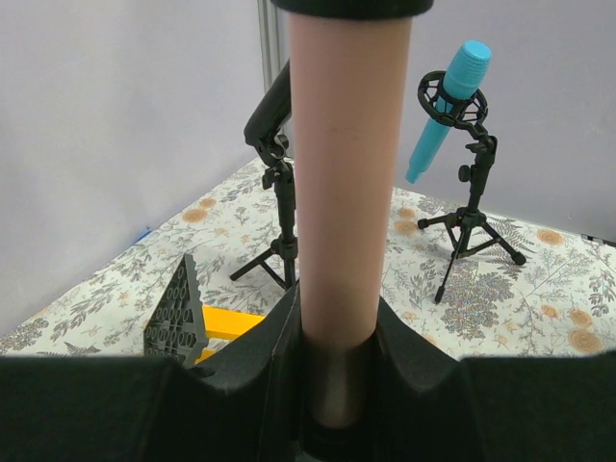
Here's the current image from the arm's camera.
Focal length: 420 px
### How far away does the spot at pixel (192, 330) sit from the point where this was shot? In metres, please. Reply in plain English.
The distance from the camera to the spot at pixel (192, 330) is 0.393 metres.

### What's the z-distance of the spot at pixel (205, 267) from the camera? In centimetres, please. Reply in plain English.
Seen from the camera, the spot at pixel (205, 267) lies at a depth of 61.6 centimetres.

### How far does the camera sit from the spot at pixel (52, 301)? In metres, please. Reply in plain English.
The spot at pixel (52, 301) appears at a camera distance of 0.574 metres.

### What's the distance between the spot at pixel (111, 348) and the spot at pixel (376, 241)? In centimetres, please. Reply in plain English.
Going straight from the spot at pixel (111, 348) to the spot at pixel (376, 241) covers 50.9 centimetres.

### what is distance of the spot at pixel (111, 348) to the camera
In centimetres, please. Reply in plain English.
From where the picture was taken, the spot at pixel (111, 348) is about 50.6 centimetres away.

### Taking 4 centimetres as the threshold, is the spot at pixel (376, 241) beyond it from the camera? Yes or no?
Yes

